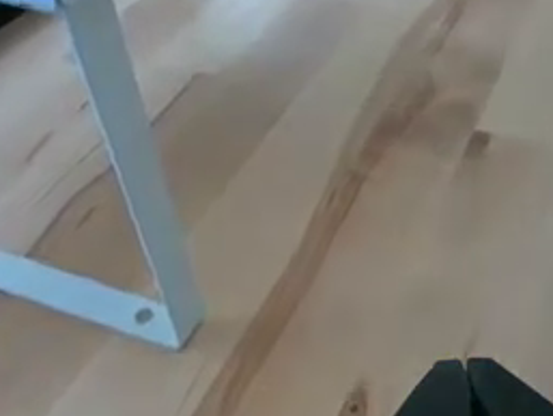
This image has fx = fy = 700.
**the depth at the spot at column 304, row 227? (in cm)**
28.2 cm

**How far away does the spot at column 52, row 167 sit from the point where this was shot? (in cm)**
33.0 cm

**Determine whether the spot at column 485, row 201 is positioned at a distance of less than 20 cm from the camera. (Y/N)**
N

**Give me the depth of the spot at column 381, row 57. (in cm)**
36.9 cm

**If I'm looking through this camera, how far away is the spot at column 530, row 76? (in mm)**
342 mm

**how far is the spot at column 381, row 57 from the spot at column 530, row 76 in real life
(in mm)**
78 mm

